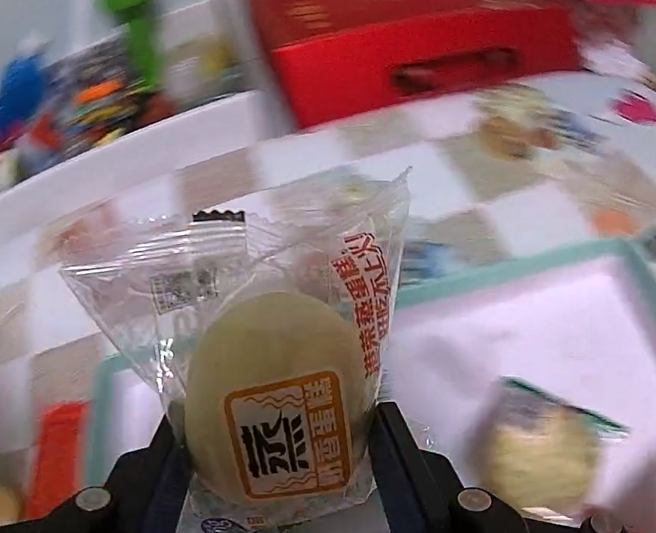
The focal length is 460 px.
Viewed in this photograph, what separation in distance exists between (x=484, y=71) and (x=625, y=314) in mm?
307

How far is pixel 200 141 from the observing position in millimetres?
350

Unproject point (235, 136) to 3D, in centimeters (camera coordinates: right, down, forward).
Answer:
(-7.2, -10.5, 35.6)

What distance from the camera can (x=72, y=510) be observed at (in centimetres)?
6.5

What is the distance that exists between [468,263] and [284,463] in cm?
18.9

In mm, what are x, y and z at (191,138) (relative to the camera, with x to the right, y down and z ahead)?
(-106, -103, 346)

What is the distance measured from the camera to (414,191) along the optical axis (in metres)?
0.294

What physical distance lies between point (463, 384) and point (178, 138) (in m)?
0.276

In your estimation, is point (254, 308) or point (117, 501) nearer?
point (117, 501)

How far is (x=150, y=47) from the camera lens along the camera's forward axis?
0.519 m

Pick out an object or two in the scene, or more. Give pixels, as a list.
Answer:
- clear wrapper (270, 355)

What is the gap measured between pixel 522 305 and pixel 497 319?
1.7 centimetres

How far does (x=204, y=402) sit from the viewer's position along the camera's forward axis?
0.097 metres

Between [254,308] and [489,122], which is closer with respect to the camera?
[254,308]

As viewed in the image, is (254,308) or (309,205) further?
(309,205)

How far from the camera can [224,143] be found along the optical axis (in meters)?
0.357

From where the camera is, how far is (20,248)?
12.18 inches

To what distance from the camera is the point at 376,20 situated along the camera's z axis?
39.1 centimetres
